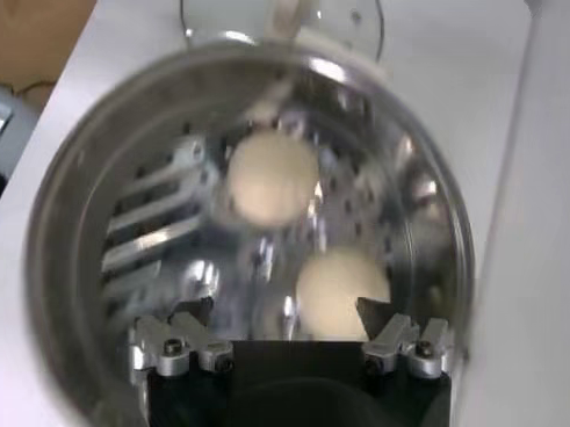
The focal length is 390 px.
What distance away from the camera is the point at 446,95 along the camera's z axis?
57.0 cm

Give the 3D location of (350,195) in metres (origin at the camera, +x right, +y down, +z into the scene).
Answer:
(0.057, -0.016, 0.344)

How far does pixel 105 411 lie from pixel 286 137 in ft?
0.764

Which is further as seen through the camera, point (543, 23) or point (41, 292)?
point (543, 23)

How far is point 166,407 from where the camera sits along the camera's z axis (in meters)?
0.125

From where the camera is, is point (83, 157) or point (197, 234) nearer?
point (83, 157)

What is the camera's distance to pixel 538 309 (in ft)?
1.435

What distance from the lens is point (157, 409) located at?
0.123 metres

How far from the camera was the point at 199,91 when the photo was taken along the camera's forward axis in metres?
0.309

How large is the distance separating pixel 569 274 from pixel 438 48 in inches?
14.09

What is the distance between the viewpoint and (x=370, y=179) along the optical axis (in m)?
0.348

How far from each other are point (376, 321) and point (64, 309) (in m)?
0.210

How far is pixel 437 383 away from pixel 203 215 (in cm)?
22.2

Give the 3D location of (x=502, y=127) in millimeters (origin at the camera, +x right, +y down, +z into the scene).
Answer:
(319, -127, 580)

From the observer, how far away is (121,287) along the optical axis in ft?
0.961

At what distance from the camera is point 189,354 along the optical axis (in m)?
0.145

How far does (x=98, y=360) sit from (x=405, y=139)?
0.918 ft

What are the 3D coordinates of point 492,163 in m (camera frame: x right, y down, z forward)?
(0.298, -0.073, 0.566)

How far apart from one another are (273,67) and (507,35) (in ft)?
1.658

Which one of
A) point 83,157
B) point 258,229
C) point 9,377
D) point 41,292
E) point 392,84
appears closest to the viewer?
point 41,292

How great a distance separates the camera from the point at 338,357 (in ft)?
0.514

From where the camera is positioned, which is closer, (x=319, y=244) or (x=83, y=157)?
(x=83, y=157)

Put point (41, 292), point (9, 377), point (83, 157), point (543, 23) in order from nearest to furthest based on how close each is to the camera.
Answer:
point (41, 292) < point (83, 157) < point (9, 377) < point (543, 23)
